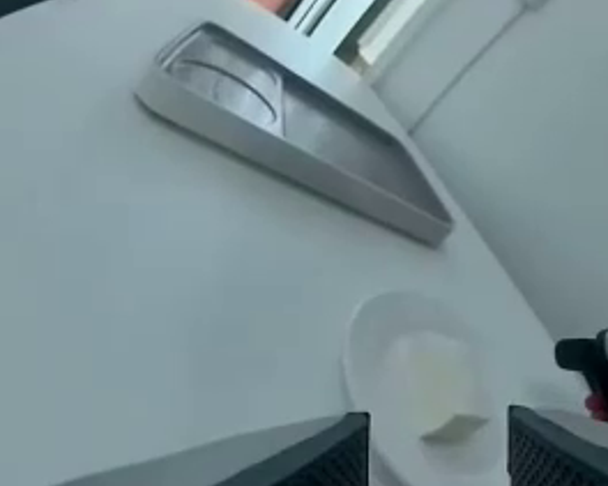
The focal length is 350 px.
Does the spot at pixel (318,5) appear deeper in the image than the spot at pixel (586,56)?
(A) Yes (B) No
(A) Yes
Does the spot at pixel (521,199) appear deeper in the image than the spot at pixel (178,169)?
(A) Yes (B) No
(A) Yes
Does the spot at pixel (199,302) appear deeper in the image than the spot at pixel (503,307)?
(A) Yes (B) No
(B) No
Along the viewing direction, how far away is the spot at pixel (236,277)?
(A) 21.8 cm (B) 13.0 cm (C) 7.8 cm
(A) 21.8 cm
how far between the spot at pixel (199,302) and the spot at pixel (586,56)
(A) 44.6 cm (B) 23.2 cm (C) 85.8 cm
(C) 85.8 cm
